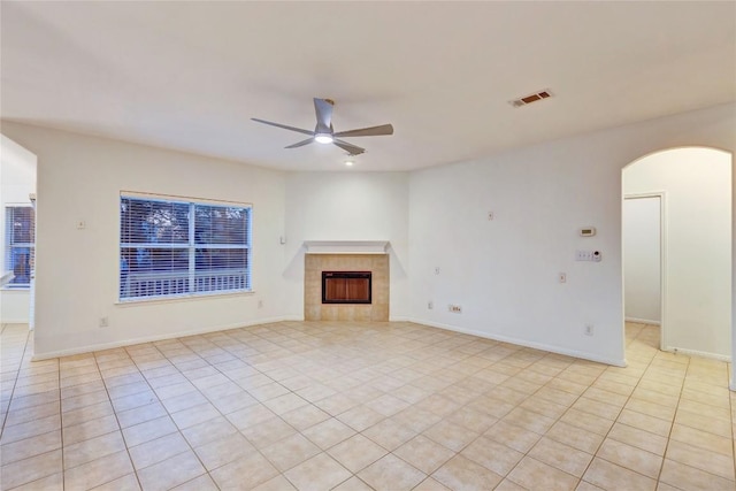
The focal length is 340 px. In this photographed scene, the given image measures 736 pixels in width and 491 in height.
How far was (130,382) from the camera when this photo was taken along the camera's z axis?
3.23m

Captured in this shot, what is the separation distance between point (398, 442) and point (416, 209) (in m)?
4.08

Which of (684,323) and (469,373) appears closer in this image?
(469,373)

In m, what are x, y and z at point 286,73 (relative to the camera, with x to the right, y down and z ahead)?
(-0.61, -1.31, 2.54)

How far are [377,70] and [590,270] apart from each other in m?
3.28

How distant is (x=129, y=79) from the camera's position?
8.82ft

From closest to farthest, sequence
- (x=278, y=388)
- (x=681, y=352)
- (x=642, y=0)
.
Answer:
(x=642, y=0) < (x=278, y=388) < (x=681, y=352)

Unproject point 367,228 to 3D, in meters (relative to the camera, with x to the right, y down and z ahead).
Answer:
(-0.01, -0.30, 5.90)

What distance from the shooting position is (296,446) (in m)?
2.21

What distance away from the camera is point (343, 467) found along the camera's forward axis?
200 cm

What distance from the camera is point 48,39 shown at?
7.14ft

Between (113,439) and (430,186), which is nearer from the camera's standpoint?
(113,439)

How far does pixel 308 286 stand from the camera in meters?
5.91

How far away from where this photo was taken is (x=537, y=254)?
435cm

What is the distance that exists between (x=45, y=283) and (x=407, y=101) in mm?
4461

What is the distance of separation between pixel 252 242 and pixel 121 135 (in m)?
2.24

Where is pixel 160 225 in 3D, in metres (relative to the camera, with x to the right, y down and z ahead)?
(-2.93, -0.28, 4.74)

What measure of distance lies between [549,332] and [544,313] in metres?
0.25

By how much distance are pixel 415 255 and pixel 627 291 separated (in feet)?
12.5

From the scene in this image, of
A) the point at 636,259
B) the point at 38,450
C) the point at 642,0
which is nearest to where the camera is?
the point at 642,0

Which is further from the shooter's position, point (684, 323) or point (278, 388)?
point (684, 323)

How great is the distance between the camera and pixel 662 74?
2.56 m

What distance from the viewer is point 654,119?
11.3 feet
